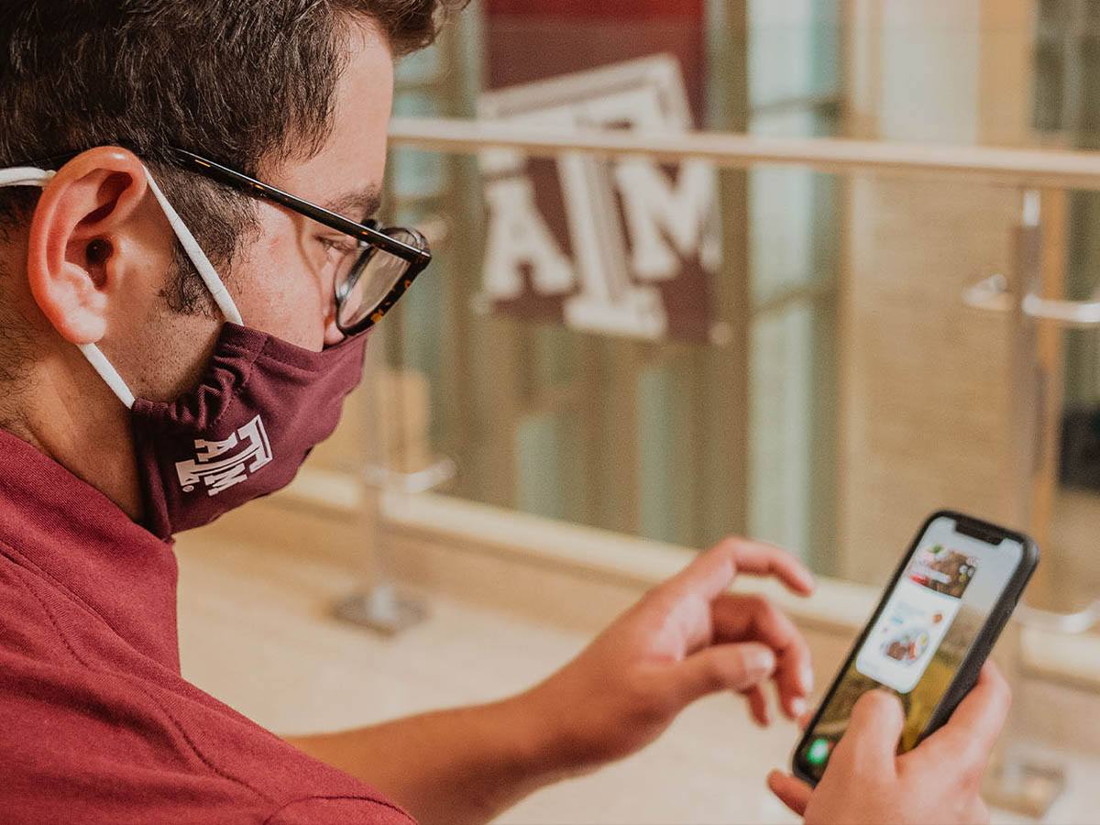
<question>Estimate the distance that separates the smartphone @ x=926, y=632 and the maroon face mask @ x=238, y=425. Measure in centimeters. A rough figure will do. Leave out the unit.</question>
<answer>33</answer>
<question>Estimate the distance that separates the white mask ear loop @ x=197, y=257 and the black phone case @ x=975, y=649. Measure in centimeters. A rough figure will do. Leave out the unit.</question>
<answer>38</answer>
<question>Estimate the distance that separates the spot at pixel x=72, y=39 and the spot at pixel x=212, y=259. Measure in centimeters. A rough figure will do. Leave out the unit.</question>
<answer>10</answer>
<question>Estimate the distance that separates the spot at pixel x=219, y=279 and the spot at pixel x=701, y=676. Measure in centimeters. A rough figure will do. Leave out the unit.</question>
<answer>29</answer>
